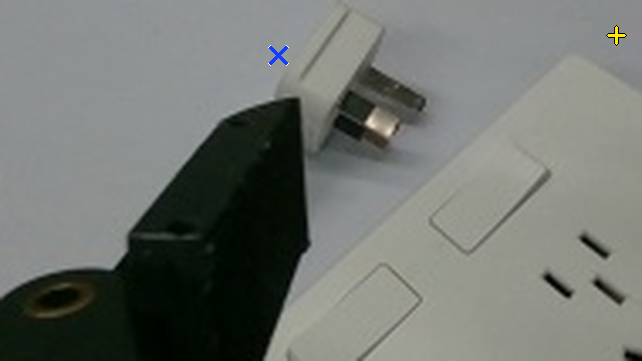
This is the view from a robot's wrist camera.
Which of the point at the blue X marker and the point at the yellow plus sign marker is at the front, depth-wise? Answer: The point at the yellow plus sign marker is nearer.
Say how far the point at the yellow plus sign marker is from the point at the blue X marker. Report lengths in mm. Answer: Just about 113 millimeters.
